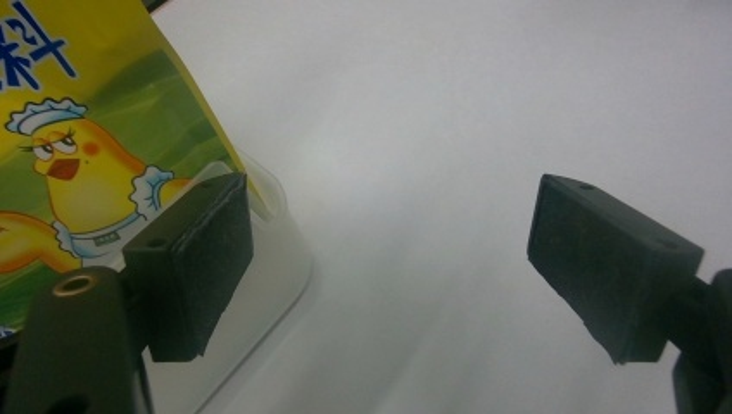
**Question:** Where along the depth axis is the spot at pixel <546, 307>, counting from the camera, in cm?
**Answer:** Its depth is about 14.4 cm.

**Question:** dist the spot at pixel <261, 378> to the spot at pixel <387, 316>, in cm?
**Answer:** About 5.8 cm.

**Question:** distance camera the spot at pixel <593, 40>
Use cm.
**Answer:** About 21.6 cm from the camera.

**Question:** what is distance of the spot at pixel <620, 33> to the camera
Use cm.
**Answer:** That's 21.4 cm.

